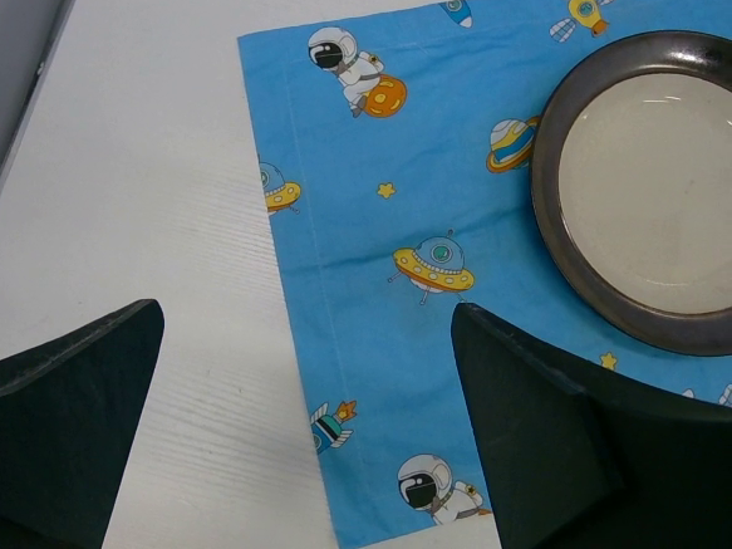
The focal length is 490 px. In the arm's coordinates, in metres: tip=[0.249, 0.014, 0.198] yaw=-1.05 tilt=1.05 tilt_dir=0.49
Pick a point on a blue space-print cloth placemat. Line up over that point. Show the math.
Blue space-print cloth placemat: at (396, 118)
Going straight down, the gripper lands at: (301, 327)
Offset right in the picture ≈ 0.066 m
Offset up in the picture ≈ 0.149 m
Picture right, in the arm's axes = (cos(yaw), sin(yaw)) = (cos(-1.05), sin(-1.05)) = (0.498, -0.867)
Picture up, in the arm's axes = (-sin(yaw), cos(yaw)) = (0.867, 0.498)
Move = offset right × picture right + offset up × picture up = 0.066 × (0.498, -0.867) + 0.149 × (0.867, 0.498) = (0.162, 0.017) m
Goal = tip + move = (0.249, 0.014) + (0.162, 0.017) = (0.411, 0.031) m
Length of the move = √(0.162² + 0.017²) = 0.163 m
Lined up to begin with (within 0.02 m)? 0.163 ≥ 0.02, so no
